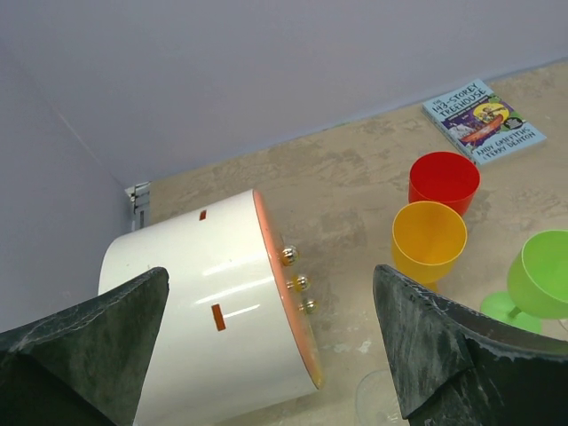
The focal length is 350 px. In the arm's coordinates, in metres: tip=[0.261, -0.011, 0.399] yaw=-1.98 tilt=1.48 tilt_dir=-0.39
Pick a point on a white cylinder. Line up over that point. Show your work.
White cylinder: pixel (235, 352)
Going straight down, the gripper lands at: (320, 388)
Error right in the picture ~ -0.064 m
Error up in the picture ~ 0.015 m
Picture right, in the arm's axes = (cos(yaw), sin(yaw)) = (cos(-1.98), sin(-1.98)) = (-0.398, -0.917)
Picture up, in the arm's axes = (-sin(yaw), cos(yaw)) = (0.917, -0.398)
Move = error right * picture right + error up * picture up = -0.064 * (-0.398, -0.917) + 0.015 * (0.917, -0.398) = (0.039, 0.053) m
Goal = tip + move = (0.261, -0.011) + (0.039, 0.053) = (0.300, 0.042) m
Length of the move = sqrt(0.039**2 + 0.053**2) = 0.066 m
Lined up already (within 0.02 m)? 0.066 >= 0.02, so no
